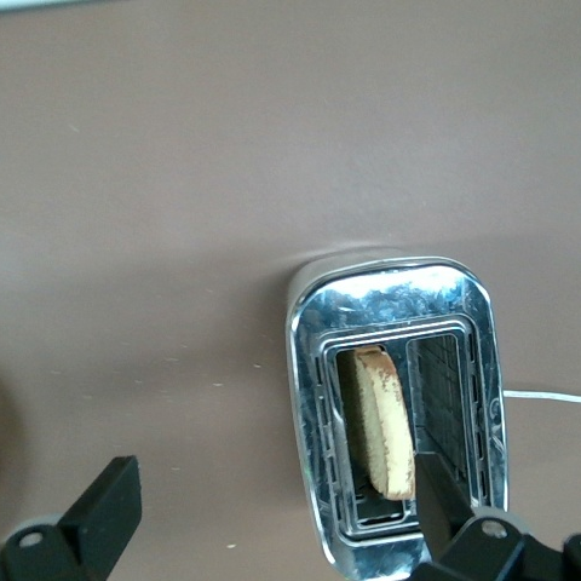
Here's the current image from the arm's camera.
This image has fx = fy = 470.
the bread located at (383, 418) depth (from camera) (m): 0.323
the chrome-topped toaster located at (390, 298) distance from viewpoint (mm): 332
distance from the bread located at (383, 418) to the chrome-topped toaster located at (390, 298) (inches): 3.3
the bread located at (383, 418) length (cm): 11.1
